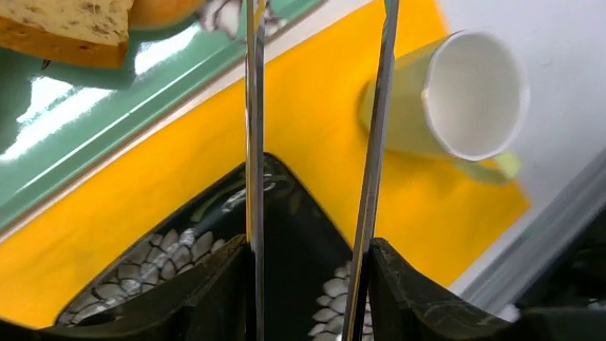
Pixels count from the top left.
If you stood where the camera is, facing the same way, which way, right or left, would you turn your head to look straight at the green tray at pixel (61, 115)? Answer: Left
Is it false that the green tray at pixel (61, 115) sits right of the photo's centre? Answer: Yes
